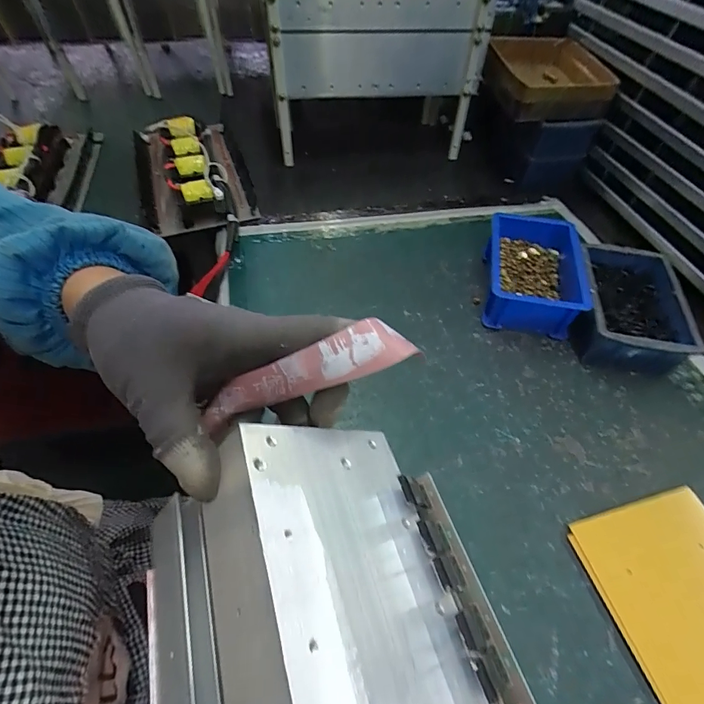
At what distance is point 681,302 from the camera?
0.41 meters

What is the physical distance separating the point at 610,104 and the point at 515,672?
0.67 meters

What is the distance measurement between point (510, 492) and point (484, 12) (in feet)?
2.02

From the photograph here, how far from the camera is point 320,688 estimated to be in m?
0.14

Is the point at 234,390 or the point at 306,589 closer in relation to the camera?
the point at 306,589

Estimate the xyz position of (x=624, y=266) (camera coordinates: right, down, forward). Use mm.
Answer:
(314, -99, 462)

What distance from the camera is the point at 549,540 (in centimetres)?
32.2

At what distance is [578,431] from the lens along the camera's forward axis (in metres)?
0.38

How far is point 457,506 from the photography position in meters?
0.34

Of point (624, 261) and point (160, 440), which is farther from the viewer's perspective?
point (624, 261)

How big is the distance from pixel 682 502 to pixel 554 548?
0.11 meters

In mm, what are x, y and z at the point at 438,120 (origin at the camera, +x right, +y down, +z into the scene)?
(168, -453, 778)

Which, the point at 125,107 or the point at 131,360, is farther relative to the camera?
the point at 125,107

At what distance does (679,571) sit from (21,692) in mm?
401

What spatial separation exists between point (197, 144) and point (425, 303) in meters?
0.42

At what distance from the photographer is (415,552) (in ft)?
0.71

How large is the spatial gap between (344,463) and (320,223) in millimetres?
425

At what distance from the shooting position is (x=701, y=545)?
309 millimetres

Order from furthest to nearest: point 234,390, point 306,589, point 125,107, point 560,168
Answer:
point 125,107
point 560,168
point 234,390
point 306,589

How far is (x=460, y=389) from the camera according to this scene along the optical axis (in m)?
0.40

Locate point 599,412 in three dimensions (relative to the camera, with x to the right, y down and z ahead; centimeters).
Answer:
(23.8, 5.7, 38.9)

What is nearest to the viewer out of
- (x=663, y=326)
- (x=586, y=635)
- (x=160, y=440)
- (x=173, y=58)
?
(x=160, y=440)

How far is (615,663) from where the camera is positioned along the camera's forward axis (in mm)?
278
